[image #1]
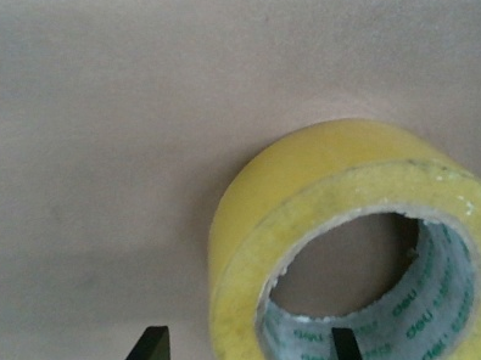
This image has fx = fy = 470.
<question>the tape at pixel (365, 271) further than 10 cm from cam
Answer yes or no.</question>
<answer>yes</answer>
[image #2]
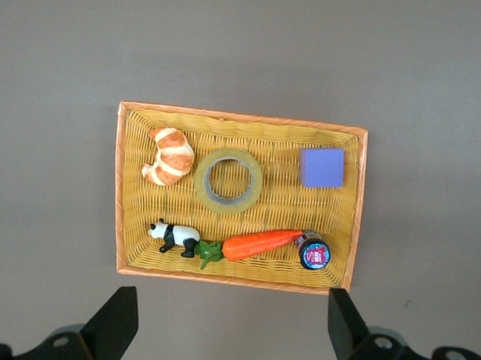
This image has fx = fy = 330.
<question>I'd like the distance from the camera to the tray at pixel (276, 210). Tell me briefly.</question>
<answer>Looks like 59.3 cm.</answer>
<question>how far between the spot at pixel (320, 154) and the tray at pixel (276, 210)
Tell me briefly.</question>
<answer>Close to 13.8 cm.</answer>
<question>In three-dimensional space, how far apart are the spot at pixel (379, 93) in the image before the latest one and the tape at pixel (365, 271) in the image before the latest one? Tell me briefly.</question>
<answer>I'd say 7.9 cm.</answer>
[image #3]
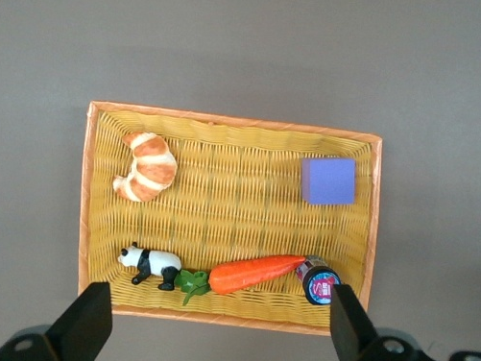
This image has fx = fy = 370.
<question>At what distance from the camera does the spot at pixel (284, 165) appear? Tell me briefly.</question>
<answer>I'd say 55.5 cm.</answer>
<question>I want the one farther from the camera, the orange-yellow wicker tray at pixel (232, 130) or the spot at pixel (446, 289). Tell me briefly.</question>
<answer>The spot at pixel (446, 289), by depth.</answer>
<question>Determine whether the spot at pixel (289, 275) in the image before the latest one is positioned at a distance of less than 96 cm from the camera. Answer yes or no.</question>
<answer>yes</answer>
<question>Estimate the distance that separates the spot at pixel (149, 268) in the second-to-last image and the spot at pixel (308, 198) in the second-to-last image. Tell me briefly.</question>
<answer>They're about 29.9 cm apart.</answer>
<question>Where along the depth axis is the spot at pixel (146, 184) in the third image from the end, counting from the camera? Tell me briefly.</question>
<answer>18.3 cm.</answer>
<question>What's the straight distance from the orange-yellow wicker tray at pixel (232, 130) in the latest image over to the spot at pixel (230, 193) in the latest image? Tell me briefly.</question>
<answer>Roughly 10.1 cm.</answer>
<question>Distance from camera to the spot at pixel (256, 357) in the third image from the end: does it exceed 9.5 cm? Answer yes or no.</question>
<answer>yes</answer>
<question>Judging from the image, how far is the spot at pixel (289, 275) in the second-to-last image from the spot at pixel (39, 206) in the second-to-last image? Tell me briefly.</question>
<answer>I get 47.0 cm.</answer>
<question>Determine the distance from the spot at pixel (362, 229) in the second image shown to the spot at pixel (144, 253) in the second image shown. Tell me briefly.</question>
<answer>Estimated: 39.4 cm.</answer>
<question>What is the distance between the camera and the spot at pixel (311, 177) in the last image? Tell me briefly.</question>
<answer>The spot at pixel (311, 177) in the last image sits about 49.4 cm away.</answer>
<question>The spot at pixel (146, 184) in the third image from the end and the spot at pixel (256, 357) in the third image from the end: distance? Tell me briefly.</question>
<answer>Just about 7.6 cm.</answer>
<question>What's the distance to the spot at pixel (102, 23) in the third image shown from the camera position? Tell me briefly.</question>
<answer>53.4 cm or so.</answer>
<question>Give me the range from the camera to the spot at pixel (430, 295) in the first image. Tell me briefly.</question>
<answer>Looks like 18.2 cm.</answer>
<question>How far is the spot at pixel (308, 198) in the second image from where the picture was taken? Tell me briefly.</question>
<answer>Around 58.7 cm.</answer>
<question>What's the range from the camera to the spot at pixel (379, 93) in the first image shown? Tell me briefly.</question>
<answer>The depth is 17.7 cm.</answer>
